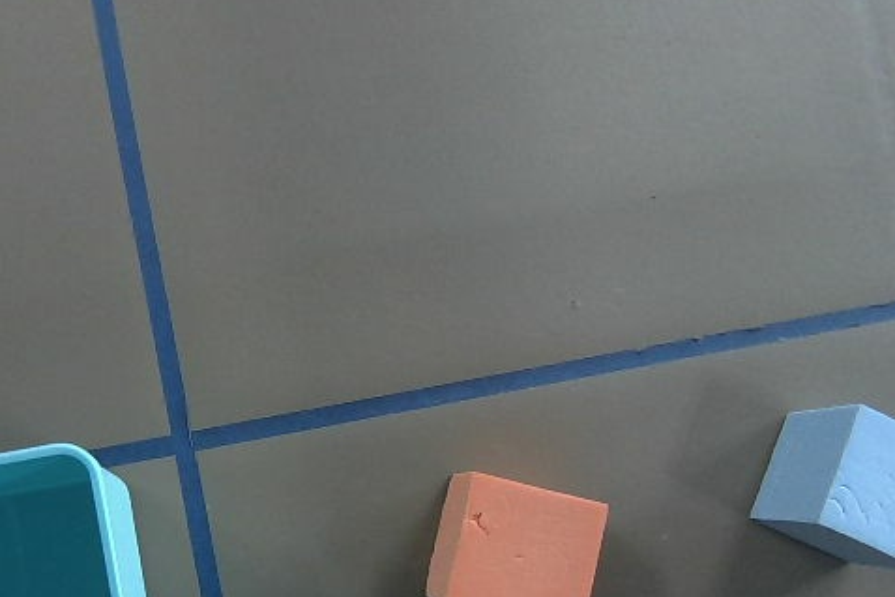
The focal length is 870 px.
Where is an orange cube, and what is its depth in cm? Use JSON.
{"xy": [517, 545], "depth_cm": 37.5}
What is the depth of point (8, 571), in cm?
40.6
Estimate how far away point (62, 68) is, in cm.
42.5
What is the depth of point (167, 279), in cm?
42.4
